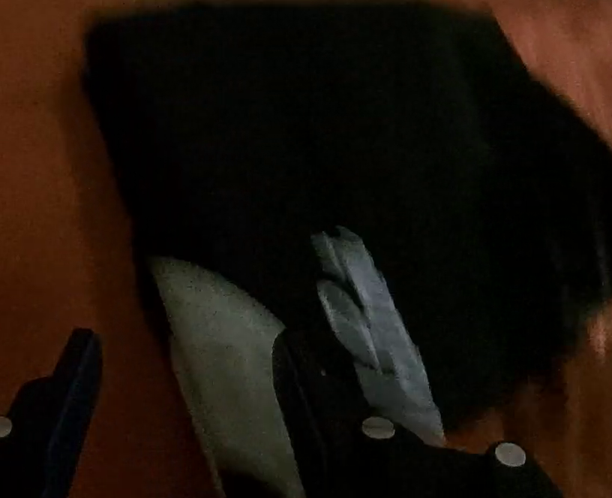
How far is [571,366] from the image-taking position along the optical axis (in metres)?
0.251

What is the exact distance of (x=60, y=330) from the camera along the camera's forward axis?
0.574 feet

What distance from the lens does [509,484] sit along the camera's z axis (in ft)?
0.233

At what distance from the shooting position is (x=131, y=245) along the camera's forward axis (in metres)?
0.202
